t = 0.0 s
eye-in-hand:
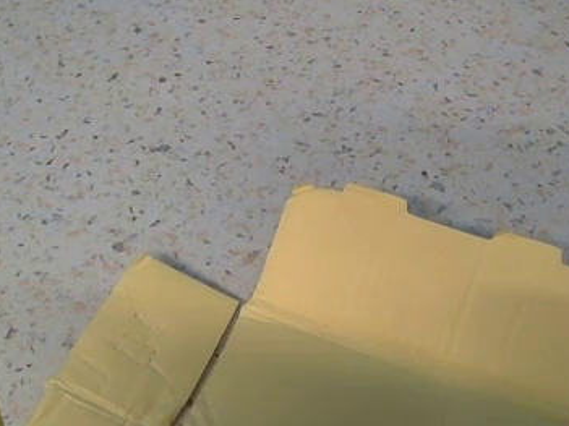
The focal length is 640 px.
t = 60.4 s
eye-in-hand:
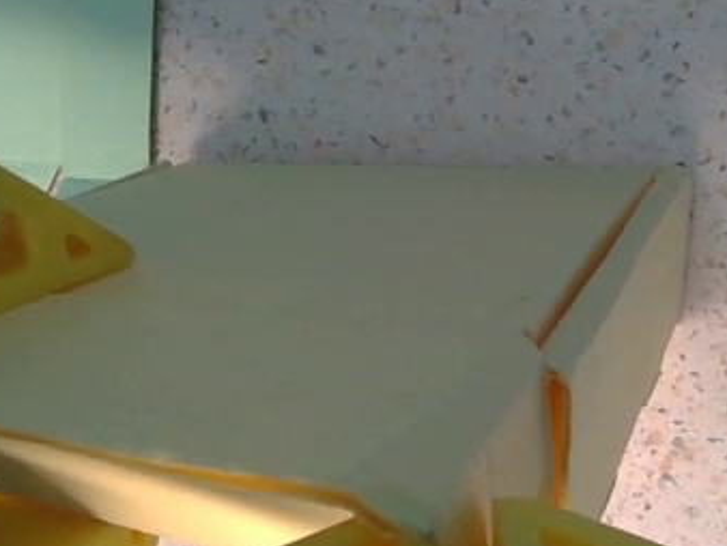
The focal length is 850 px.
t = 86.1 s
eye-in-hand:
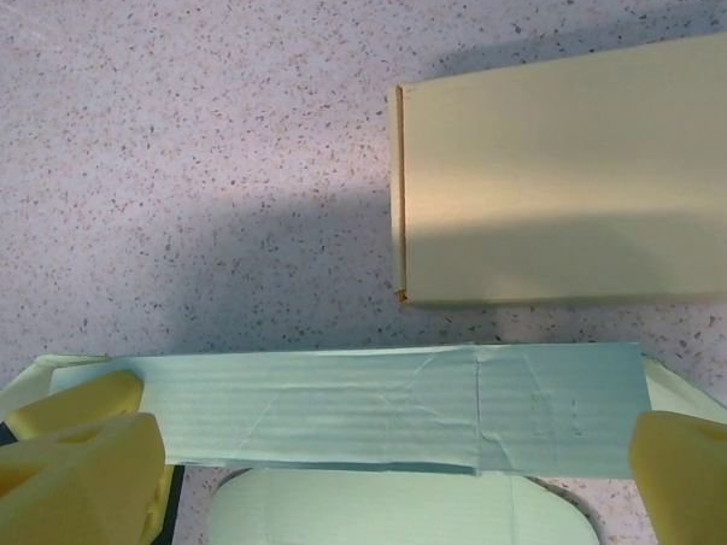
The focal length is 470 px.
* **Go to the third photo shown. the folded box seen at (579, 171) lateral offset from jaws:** right 8 centimeters
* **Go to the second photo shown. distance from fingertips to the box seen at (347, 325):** 4 centimeters
